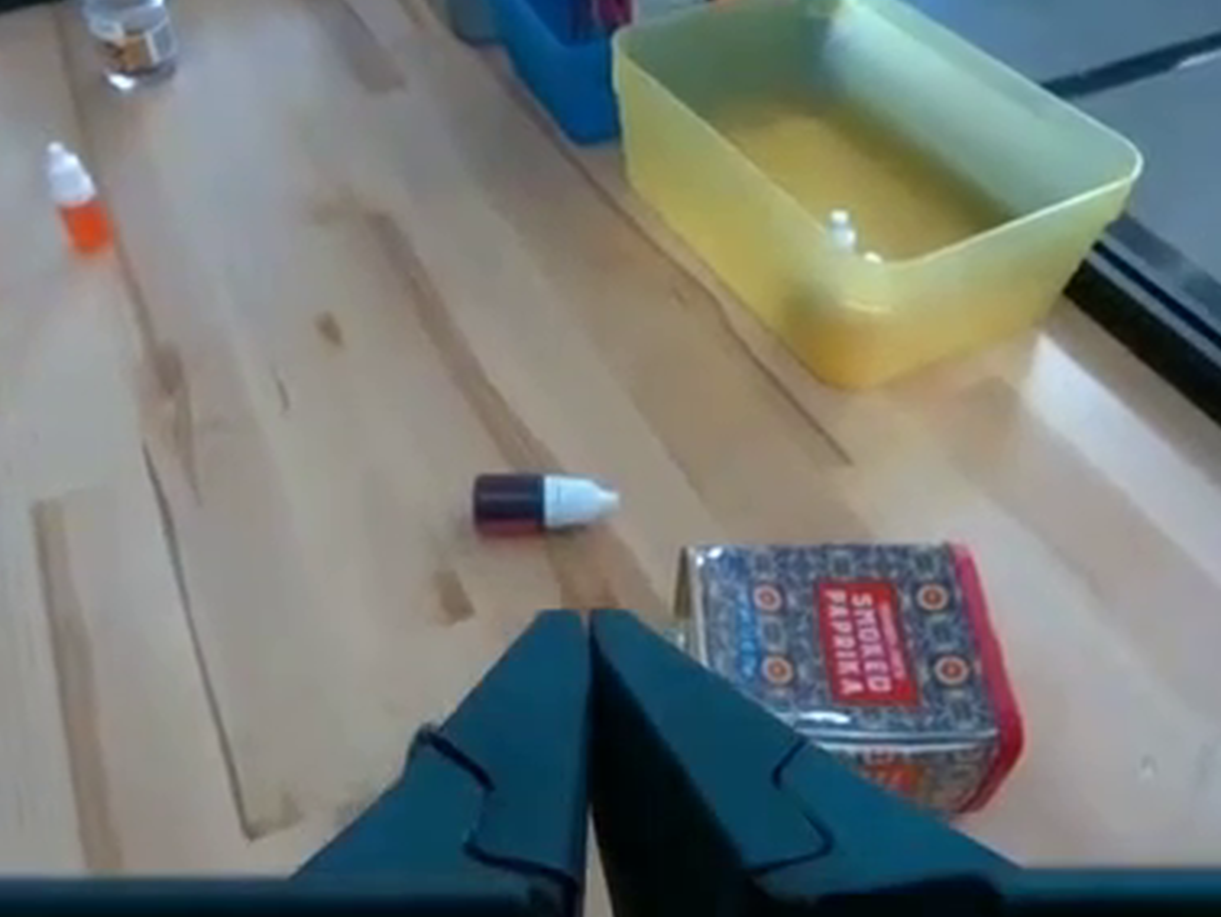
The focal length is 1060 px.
Is the glossy plastic yellow tray at (827,121) narrower than 9 cm or not?
A: Yes B: No
Answer: B
To reach the tiny orange bottle, which way would the glossy plastic yellow tray at (827,121) need to slide across the image, right or left?
A: left B: right
Answer: A
